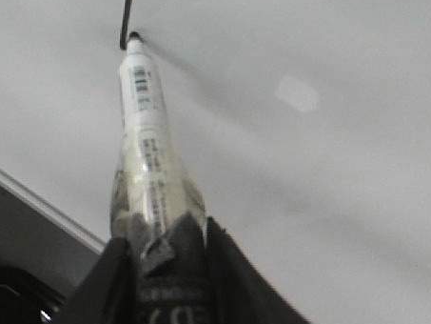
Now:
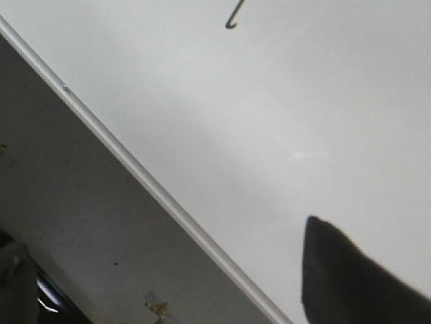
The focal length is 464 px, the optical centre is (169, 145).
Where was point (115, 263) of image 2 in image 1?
hidden
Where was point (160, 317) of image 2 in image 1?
hidden
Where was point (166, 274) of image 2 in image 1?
hidden
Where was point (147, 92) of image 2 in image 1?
[62, 146]
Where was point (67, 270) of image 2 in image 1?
hidden
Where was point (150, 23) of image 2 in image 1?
[26, 56]
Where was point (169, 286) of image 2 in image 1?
hidden
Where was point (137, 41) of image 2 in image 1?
[21, 83]
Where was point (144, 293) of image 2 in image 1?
hidden
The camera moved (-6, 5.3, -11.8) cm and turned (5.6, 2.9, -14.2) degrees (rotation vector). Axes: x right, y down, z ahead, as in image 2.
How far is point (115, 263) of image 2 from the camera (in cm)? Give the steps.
Match in image 1: hidden, so can't triangulate
Depth by eye ≈ 100.9 cm
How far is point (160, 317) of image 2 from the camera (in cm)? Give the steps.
Match in image 1: hidden, so can't triangulate
Depth by eye ≈ 98.5 cm
